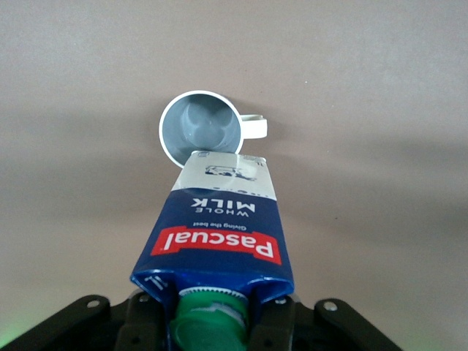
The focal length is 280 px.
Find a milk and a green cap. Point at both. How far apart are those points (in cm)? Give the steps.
Milk: pixel (215, 234), depth ≈ 12.2 cm
Green cap: pixel (210, 325), depth ≈ 10.1 cm
Gap across the image ≈ 2.9 cm
Depth gap = 12.2 - 10.1 = 2.1 cm
Total distance = √(gap across the image² + depth gap²) = √(2.9² + 2.1²) = 3.6 cm
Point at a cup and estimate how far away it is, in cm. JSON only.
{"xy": [202, 134], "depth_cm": 37.2}
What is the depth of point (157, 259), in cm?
10.7
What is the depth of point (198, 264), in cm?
10.5
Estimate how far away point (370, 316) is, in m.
0.458
